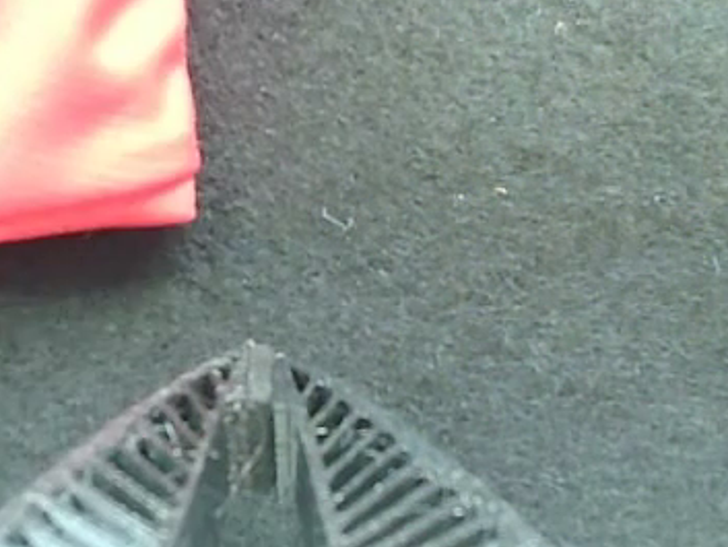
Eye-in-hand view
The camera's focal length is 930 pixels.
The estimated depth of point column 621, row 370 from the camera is 15.7 centimeters.
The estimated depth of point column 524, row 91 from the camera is 15.3 centimeters.
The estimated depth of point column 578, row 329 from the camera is 15.6 centimeters.
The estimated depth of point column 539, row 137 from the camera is 15.3 centimeters.
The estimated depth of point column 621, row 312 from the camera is 15.6 centimeters.
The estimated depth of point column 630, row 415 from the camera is 15.5 centimeters.
